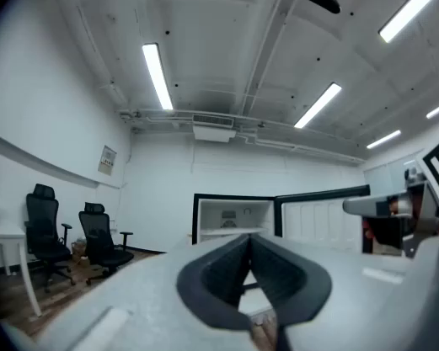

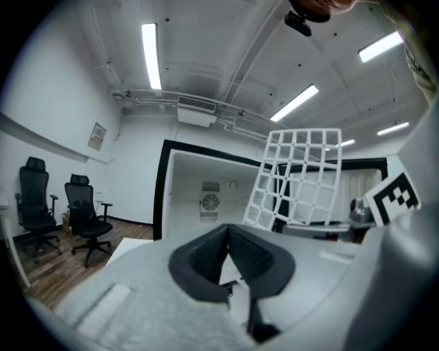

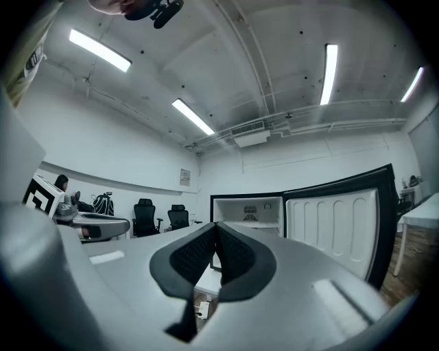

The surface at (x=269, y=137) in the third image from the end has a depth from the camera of 10.1 feet.
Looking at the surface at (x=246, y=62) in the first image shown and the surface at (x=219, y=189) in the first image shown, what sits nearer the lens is the surface at (x=246, y=62) in the first image shown.
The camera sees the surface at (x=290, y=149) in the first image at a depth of 10.3 feet.
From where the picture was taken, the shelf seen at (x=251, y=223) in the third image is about 2.2 feet away.
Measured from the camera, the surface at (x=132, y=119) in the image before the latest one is 7.3 feet away.
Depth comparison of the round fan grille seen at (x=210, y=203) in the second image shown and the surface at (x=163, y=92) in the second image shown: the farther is the surface at (x=163, y=92) in the second image shown.
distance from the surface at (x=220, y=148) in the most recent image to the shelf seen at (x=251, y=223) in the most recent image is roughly 10.8 feet
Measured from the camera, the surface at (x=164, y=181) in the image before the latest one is 0.8 feet away.
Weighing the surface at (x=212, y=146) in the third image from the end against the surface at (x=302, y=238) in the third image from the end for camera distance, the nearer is the surface at (x=302, y=238) in the third image from the end.
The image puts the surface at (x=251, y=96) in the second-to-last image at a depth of 7.3 feet.
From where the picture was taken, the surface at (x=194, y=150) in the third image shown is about 12.7 feet away.
